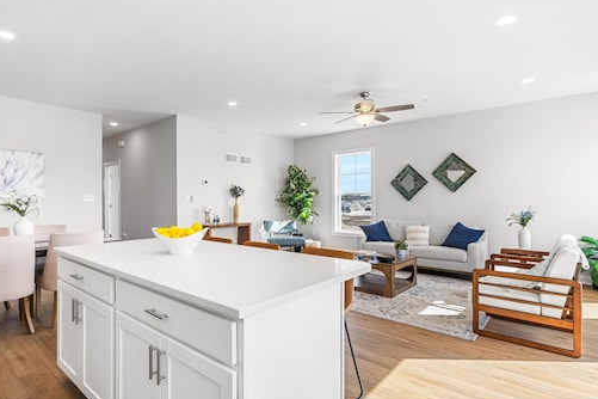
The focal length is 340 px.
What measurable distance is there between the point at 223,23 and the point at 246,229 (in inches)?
185

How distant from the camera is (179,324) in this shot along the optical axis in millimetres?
1176

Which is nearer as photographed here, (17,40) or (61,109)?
(17,40)

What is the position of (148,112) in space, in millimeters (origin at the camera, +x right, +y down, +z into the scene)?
(-2524, -1443, 5543)

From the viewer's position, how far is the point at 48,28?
2701mm

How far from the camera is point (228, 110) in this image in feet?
18.1

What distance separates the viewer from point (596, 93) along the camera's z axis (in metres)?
5.03

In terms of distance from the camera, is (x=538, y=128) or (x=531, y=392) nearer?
(x=531, y=392)

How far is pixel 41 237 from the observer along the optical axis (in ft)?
12.4

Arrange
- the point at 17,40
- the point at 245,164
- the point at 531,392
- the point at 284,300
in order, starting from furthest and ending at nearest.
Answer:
the point at 245,164
the point at 17,40
the point at 531,392
the point at 284,300

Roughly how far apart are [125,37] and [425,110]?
459cm

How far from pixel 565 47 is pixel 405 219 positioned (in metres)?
3.72

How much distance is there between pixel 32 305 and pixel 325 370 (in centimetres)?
359

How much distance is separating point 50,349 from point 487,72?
16.7ft

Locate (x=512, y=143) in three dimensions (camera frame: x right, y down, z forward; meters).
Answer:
(3.33, -0.87, 5.63)

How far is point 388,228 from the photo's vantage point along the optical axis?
641cm

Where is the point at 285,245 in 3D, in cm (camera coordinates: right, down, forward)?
(-26, 84, 619)

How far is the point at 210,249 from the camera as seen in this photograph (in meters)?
2.20

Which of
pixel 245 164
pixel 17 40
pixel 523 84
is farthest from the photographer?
pixel 245 164

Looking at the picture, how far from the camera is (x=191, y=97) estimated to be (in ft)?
15.6

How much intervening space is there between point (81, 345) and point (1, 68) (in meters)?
3.48

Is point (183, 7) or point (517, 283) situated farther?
point (517, 283)

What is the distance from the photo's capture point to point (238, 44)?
316cm
